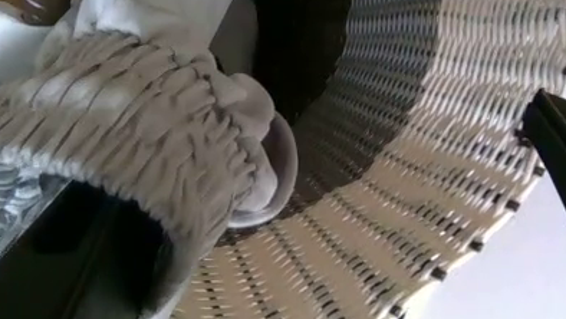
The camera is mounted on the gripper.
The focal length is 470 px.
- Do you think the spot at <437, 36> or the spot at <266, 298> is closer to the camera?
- The spot at <266, 298>.
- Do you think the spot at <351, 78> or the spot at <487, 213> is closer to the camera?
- The spot at <487, 213>.
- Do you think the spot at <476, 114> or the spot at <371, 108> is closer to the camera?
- The spot at <476, 114>.
